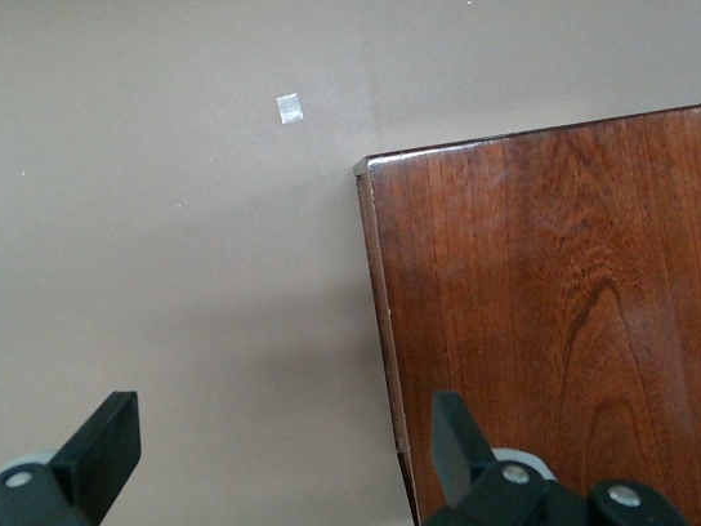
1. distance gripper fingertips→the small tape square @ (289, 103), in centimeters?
approx. 43.1 centimeters
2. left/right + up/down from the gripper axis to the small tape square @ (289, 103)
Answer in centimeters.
left 2.1 centimeters, up 15.8 centimeters
